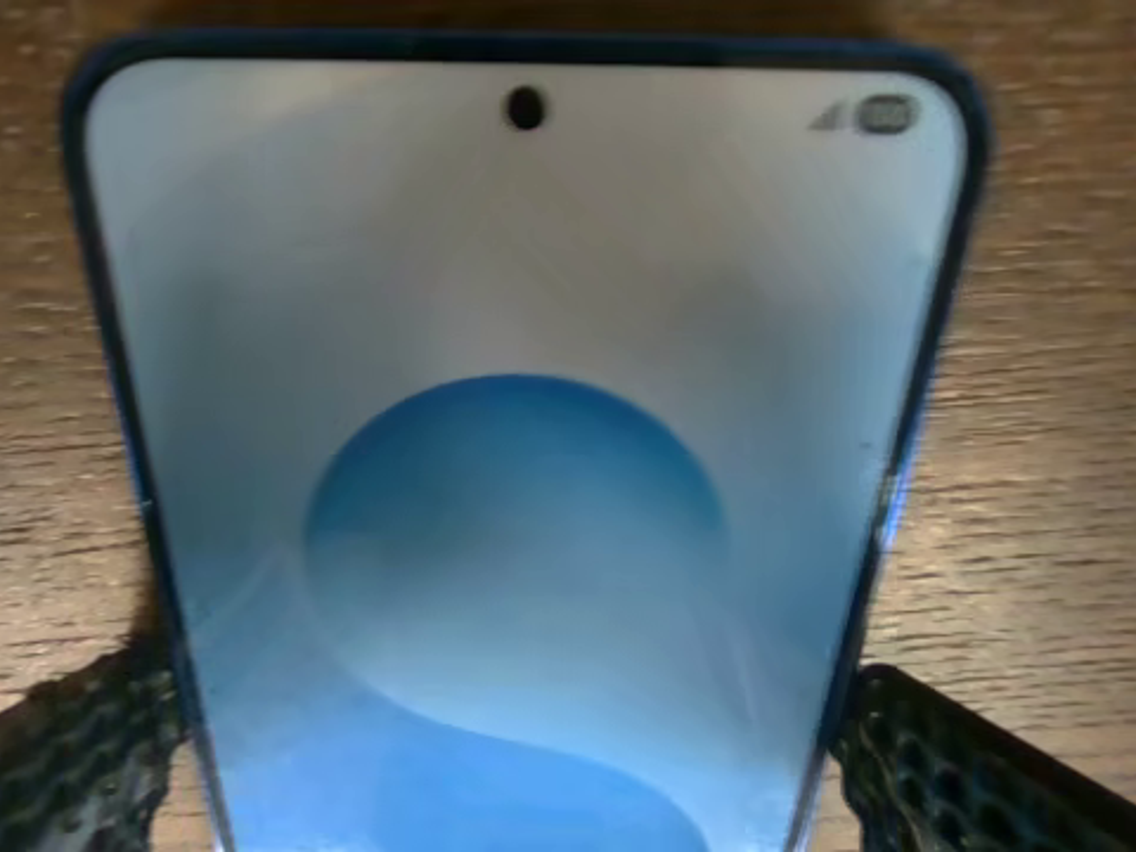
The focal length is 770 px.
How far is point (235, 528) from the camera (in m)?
0.076
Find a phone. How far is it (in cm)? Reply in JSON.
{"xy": [526, 280], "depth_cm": 6.6}
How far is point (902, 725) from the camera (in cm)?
8.8
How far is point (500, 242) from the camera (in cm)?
6.4
